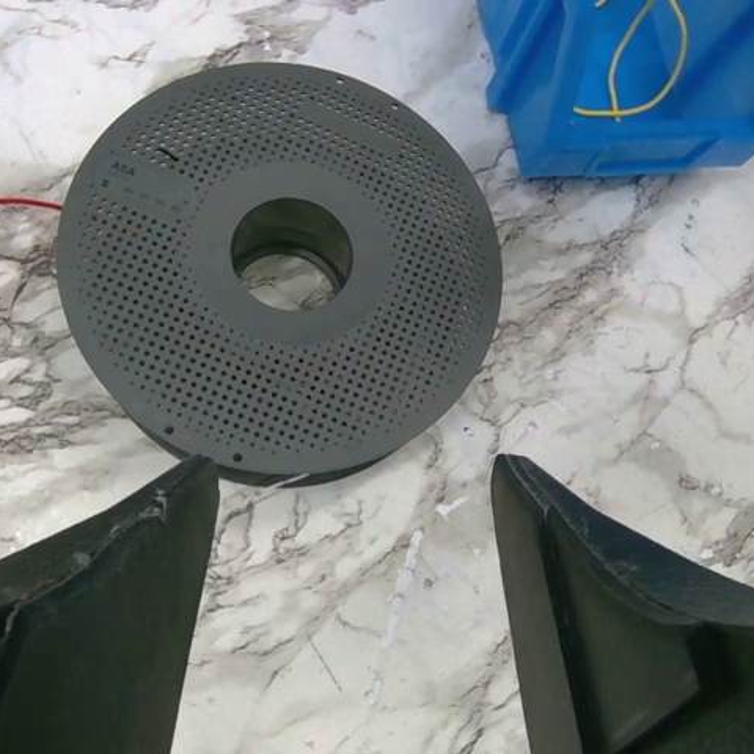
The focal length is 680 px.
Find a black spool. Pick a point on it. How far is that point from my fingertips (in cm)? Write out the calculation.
Where the fingertips would meet: pixel (357, 471), depth ≈ 14.9 cm
Black spool: pixel (387, 322), depth ≈ 30.9 cm
Forward = object depth − fingertip depth = 30.9 − 14.9 = 16.0 cm
Right of the fingertips ≈ 0.6 cm
Down from the fingertips ≈ -4.7 cm
Total distance = √(forward² + right² + down²) = √(16.0² + 0.6² + (-4.7)²) = 16.7 cm
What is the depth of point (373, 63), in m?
0.42
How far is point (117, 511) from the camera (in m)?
0.11
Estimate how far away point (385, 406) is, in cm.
29.9
